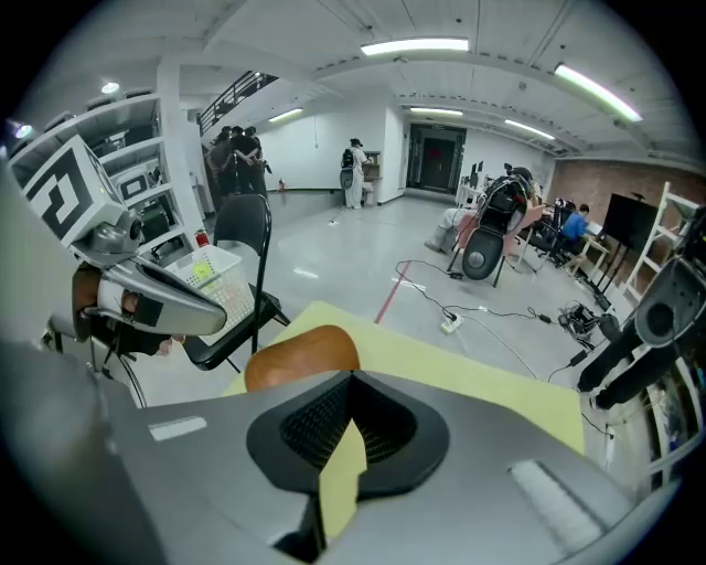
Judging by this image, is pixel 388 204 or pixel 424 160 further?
pixel 424 160

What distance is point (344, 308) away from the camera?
116.0cm

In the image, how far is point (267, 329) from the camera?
1.034m

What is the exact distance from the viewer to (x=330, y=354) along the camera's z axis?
376 millimetres

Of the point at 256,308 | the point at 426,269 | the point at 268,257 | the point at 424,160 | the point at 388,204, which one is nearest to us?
the point at 256,308

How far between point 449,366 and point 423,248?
1.800 m

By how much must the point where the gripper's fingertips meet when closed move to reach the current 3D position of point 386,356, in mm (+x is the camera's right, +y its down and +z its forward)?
(94, 125, 306)

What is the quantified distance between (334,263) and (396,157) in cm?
417.6

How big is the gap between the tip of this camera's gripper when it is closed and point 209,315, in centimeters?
11.7

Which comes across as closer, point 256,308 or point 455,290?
point 256,308

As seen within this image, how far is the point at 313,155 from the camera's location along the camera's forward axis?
149.20 inches

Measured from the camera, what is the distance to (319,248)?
6.301 feet

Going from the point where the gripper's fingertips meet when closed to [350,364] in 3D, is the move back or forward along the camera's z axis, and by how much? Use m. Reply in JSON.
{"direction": "forward", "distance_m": 0.240}

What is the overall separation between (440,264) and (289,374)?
1749 mm

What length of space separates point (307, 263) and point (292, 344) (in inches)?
54.31

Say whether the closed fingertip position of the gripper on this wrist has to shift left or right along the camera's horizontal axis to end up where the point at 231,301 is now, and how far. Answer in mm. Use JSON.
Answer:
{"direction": "left", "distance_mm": 383}

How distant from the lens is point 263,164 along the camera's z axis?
2741 millimetres

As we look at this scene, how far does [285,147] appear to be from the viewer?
3.920 meters

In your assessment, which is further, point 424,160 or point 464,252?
point 424,160

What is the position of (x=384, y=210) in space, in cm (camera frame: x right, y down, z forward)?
(68.6, -171.9, 342.4)

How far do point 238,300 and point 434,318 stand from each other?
1.112 meters

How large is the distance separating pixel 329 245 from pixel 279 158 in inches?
182.66

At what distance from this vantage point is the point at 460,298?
122.2cm

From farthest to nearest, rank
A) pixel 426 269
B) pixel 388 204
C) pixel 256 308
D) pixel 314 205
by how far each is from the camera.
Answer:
pixel 388 204, pixel 314 205, pixel 426 269, pixel 256 308

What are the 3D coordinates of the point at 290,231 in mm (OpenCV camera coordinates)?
(-976, -901, 2448)

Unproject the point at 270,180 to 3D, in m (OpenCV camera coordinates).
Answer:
(-2.792, -3.680, 4.756)

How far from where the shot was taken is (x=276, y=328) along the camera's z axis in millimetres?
1050
